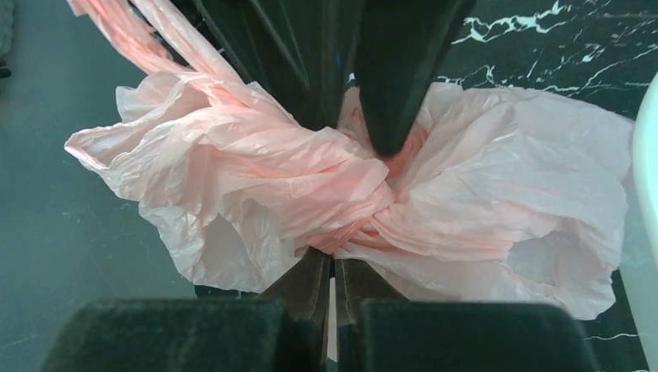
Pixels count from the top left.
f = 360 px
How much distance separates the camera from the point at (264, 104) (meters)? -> 0.097 meters
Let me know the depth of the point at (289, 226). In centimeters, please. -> 10.1 centimeters
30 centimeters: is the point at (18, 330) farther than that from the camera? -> yes
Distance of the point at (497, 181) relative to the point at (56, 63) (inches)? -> 26.4 inches
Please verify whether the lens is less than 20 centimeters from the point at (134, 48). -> yes
